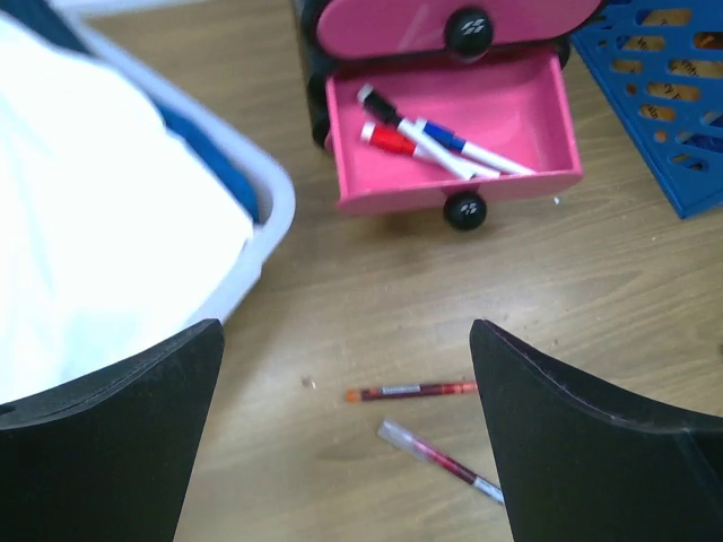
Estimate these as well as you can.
the orange-red pen near (447, 388) left/right from fingers = 0.073 m to the right.
depth to the orange-red pen near (447, 388) = 0.354 m.
